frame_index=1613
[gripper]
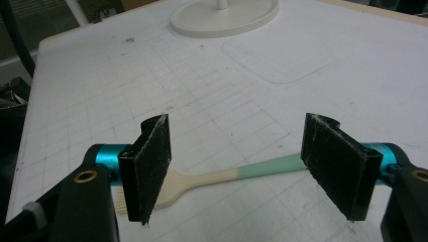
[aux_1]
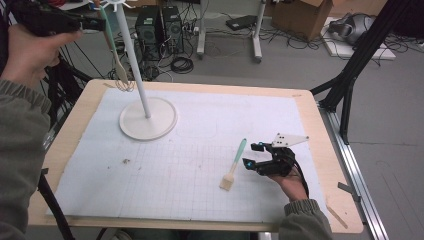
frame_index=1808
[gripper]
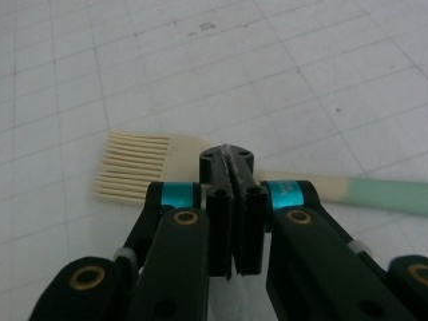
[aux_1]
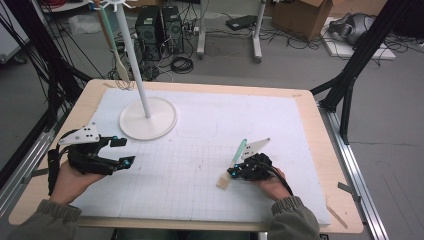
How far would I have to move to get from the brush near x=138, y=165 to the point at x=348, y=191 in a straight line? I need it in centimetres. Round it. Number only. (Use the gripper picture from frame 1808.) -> 8
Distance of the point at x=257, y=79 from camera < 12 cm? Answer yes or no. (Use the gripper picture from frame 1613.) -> no
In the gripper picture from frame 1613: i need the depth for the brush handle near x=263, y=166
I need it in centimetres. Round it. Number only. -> 17
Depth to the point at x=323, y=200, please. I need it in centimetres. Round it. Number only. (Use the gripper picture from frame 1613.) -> 15
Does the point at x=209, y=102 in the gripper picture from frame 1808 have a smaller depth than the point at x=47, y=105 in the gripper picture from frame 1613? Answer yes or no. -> yes
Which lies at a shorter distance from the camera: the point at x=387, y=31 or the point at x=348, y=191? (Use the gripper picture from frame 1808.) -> point at x=348, y=191
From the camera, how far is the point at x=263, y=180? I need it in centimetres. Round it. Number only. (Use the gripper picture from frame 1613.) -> 17
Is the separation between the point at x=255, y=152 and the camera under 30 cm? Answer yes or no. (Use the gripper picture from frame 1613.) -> yes
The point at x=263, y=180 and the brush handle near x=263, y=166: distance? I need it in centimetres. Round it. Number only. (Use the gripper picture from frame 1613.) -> 1
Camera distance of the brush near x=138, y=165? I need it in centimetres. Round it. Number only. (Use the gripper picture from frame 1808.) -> 12
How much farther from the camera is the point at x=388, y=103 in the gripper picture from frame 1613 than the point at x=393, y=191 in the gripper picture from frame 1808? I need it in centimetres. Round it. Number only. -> 9
